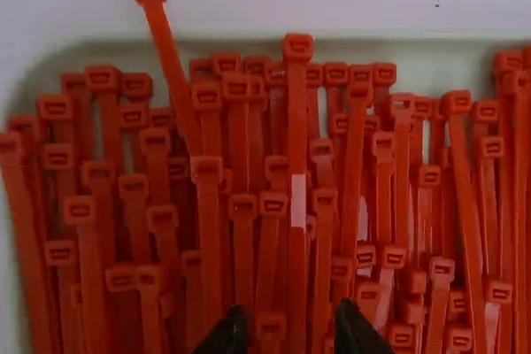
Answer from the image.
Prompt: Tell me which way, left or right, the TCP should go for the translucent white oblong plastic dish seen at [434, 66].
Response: Right.

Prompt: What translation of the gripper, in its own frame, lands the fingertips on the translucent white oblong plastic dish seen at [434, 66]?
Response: 5.5 cm right, then 5.9 cm up, then 7.0 cm forward.

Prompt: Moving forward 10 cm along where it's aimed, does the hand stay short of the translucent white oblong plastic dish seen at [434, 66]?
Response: No.

